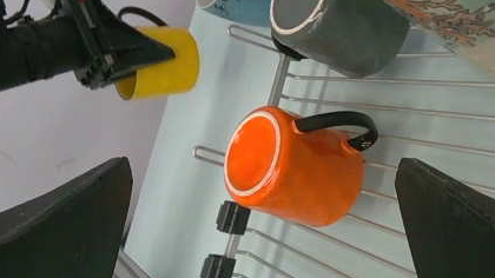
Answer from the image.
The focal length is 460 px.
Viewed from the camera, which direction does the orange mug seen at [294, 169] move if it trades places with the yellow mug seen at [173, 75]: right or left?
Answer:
left
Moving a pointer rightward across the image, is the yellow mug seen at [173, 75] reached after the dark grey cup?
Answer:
no
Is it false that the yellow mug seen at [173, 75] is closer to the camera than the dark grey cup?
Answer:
yes
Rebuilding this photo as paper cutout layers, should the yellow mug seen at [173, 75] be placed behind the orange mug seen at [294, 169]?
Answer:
yes
